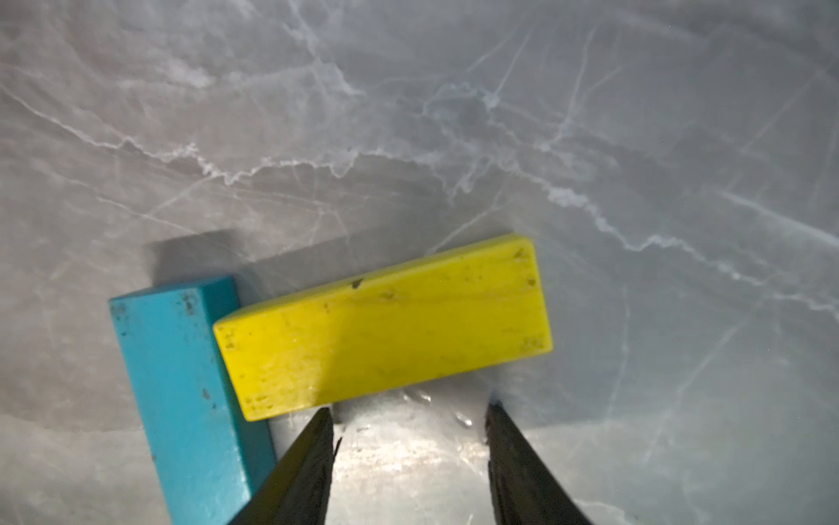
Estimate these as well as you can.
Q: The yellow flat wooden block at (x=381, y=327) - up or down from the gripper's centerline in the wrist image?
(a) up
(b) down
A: a
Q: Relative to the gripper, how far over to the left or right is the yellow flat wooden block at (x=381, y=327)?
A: left by 0.9 cm
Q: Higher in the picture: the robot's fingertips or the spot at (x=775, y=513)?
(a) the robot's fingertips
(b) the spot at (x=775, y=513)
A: a
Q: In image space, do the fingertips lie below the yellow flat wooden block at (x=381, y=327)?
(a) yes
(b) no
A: a
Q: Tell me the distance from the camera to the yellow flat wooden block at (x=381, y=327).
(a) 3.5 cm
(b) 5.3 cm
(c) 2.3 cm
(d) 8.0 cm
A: d
